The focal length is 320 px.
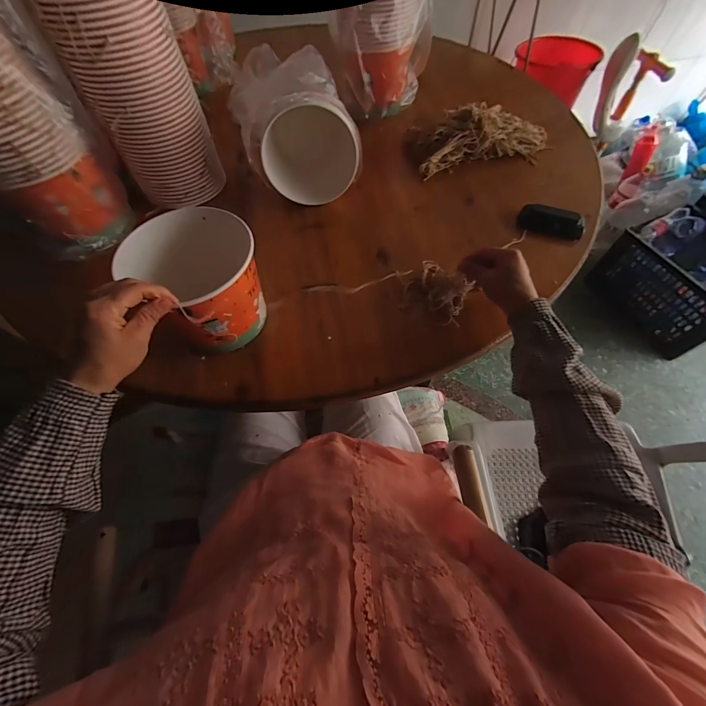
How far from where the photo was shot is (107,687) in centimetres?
20.1

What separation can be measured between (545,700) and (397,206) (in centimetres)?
64.4

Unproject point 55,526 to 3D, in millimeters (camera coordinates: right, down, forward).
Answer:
(-261, 152, 281)

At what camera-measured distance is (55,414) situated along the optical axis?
0.895 ft

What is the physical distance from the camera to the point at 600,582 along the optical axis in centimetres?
23.7

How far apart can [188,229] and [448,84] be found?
2.688ft

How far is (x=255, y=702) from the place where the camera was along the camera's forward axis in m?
0.186

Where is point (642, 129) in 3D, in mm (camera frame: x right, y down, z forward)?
(1378, -1062, 1523)

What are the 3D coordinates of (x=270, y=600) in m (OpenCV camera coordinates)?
(-0.063, 0.190, 0.246)

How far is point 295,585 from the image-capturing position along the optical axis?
0.848 feet

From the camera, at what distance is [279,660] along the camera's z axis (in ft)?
0.681

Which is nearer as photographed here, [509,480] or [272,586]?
[272,586]

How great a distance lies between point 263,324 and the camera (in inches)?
19.42

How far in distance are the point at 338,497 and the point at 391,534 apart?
0.078 metres

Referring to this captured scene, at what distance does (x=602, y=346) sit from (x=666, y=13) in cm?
139.5

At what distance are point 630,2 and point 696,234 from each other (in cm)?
110.6

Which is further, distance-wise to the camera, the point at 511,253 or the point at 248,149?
the point at 248,149

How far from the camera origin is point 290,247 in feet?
1.875

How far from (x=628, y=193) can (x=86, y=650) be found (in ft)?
6.938

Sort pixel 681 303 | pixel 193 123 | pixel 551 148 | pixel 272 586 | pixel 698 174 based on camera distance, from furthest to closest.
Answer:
pixel 698 174 > pixel 681 303 > pixel 551 148 > pixel 193 123 > pixel 272 586

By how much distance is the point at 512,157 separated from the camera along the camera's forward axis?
0.679 m

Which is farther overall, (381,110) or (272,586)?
(381,110)

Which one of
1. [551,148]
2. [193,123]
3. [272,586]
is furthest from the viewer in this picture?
[551,148]
